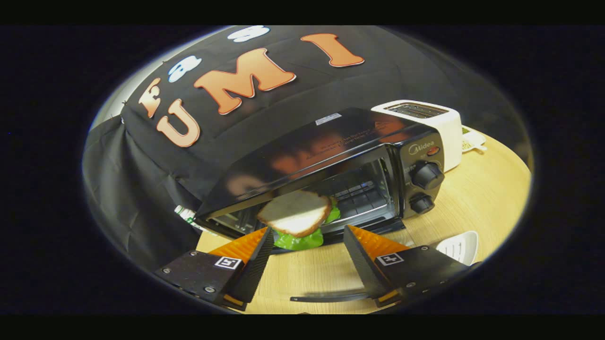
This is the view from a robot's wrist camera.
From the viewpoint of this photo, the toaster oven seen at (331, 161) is 0.138 m away.
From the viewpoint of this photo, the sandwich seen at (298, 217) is 0.225 m away.
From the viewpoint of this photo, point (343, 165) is 0.132 m away.
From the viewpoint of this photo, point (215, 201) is 0.206 m away.
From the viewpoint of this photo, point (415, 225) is 0.190 m away.
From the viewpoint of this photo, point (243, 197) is 0.168 m away.
